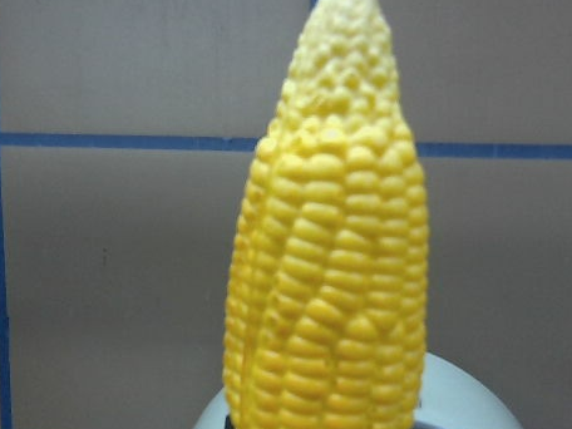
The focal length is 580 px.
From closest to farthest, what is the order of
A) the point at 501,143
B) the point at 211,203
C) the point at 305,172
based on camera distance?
the point at 305,172 < the point at 501,143 < the point at 211,203

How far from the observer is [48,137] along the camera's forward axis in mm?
424

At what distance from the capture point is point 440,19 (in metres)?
0.382

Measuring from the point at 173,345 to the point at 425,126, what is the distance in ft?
0.781

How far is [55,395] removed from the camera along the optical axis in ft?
1.452

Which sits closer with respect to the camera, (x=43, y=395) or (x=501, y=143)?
(x=501, y=143)

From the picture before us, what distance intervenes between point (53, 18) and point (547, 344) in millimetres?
412

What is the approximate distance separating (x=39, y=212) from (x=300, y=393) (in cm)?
36.4

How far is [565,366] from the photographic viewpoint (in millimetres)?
392

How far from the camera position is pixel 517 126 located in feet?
1.255

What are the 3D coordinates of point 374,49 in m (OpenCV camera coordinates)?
(0.017, -0.032, 0.116)

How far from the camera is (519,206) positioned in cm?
38.7

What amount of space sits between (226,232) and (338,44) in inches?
12.11

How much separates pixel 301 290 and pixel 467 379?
0.816 ft

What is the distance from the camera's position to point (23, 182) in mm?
429

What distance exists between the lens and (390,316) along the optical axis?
0.120 meters

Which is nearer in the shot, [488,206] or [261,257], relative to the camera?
[261,257]

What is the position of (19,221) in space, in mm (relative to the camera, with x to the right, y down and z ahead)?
(-202, 5, 433)

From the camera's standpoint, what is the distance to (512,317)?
39.4 cm

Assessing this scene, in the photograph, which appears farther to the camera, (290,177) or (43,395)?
(43,395)

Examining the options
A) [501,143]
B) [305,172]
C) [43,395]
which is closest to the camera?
[305,172]

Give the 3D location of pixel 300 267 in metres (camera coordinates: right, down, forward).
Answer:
(0.003, 0.011, 0.117)

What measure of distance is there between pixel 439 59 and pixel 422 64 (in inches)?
0.45
